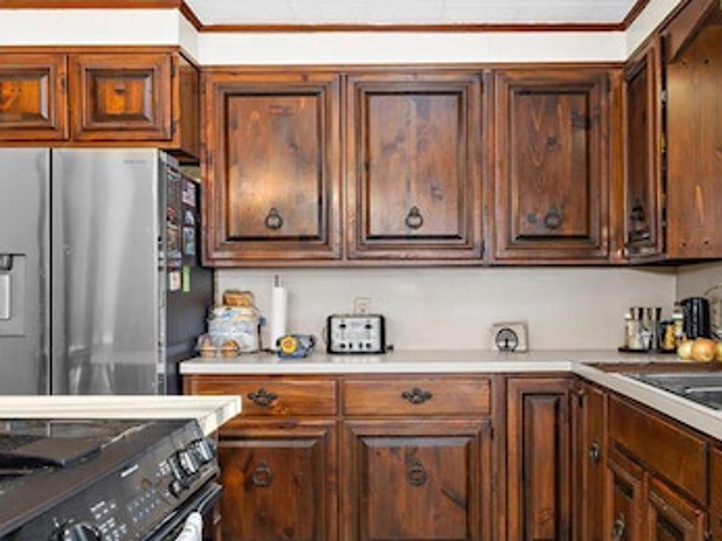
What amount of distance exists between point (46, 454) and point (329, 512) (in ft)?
6.43

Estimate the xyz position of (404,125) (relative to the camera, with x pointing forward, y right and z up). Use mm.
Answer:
(3384, 191, 611)

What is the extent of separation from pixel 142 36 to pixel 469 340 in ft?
6.23

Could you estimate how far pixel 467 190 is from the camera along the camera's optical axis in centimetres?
335

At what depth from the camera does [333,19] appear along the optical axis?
11.0 ft

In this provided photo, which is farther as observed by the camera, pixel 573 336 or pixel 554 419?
pixel 573 336

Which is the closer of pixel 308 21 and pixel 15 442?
pixel 15 442

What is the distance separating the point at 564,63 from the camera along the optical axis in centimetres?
335

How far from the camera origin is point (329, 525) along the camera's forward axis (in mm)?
3071

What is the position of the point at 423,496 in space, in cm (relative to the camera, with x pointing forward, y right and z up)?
(307, 25, -89)

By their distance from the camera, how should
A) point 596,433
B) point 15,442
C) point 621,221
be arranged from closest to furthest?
point 15,442 < point 596,433 < point 621,221

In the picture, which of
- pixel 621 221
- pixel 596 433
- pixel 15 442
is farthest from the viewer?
pixel 621 221

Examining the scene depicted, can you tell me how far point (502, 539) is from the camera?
3022 millimetres

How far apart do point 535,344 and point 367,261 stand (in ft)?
3.03

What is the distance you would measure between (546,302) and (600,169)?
2.29 feet

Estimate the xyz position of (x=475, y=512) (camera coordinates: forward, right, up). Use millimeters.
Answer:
(3046, 453, -956)

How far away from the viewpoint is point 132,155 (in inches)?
119

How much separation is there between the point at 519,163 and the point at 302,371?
125 cm

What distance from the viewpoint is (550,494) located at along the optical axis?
119 inches

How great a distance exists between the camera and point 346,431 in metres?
3.08

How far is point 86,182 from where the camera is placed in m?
3.05

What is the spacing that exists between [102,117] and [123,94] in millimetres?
122

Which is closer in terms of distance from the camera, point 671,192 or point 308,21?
point 671,192
